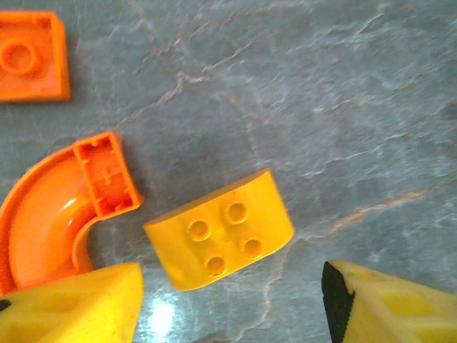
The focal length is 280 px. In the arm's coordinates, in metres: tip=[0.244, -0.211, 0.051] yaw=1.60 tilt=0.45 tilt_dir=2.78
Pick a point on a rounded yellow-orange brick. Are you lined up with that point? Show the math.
Rounded yellow-orange brick: pixel (220, 239)
Where the gripper would land: (220, 257)
Offset right in the picture ≈ 0.000 m
Offset up in the picture ≈ 0.006 m
Picture right, in the arm's axes = (cos(yaw), sin(yaw)) = (cos(1.60), sin(1.60)) = (-0.029, 1.000)
Picture up, in the arm's axes = (-sin(yaw), cos(yaw)) = (-1.000, -0.029)
Move = offset right × picture right + offset up × picture up = 0.000 × (-0.029, 1.000) + 0.006 × (-1.000, -0.029) = (-0.006, 0.000) m
Goal = tip + move = (0.244, -0.211) + (-0.006, 0.000) = (0.238, -0.211) m
Length of the move = √((-0.006)² + 0.000²) = 0.006 m
Lined up (within 0.02 m)? 0.006 < 0.02, so yes
